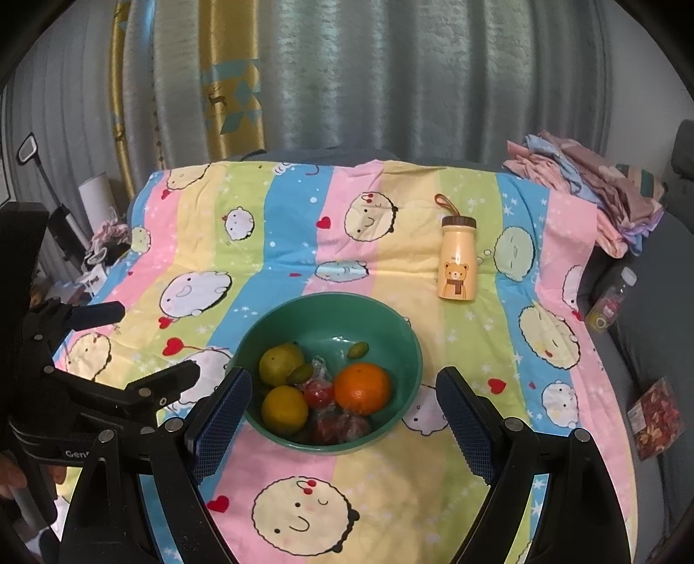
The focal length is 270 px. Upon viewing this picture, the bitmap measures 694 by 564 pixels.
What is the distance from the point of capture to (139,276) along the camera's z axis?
0.523m

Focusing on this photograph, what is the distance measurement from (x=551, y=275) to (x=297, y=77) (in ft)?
2.974

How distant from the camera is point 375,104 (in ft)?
2.263

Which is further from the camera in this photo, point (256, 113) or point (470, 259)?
point (256, 113)

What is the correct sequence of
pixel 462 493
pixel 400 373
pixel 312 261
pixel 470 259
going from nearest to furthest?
pixel 462 493, pixel 400 373, pixel 470 259, pixel 312 261

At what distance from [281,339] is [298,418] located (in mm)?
121

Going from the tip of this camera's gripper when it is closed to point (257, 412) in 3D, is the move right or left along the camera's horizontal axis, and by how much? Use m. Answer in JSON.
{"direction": "left", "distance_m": 0.098}

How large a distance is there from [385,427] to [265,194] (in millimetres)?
471

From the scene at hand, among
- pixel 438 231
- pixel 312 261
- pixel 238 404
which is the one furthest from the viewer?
pixel 312 261

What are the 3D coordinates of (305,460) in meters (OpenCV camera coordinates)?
(-0.043, 0.182, 0.255)

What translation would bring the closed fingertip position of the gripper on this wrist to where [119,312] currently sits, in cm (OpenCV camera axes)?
(-19.2, -2.4, 3.8)

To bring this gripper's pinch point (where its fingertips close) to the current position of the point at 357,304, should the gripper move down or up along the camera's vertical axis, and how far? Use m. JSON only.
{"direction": "up", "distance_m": 0.026}

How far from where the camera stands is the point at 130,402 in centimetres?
8.6

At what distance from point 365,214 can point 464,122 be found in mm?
615

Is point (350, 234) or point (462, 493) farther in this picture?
point (350, 234)

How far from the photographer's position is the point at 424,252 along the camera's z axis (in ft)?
1.583

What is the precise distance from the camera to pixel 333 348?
14.59 inches

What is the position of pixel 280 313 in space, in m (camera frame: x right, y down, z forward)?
(-0.083, 0.022, 0.341)

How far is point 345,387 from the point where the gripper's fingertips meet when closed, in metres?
0.164

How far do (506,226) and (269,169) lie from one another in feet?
1.626

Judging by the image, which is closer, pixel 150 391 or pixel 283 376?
pixel 150 391

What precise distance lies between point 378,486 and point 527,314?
0.402 meters

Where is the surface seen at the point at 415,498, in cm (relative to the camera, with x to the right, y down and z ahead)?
(7.4, 20.9, 21.4)

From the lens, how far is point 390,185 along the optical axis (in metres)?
0.449

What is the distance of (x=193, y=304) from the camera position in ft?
1.492

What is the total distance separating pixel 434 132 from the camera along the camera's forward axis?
29.55 inches

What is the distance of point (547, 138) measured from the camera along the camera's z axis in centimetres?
42.6
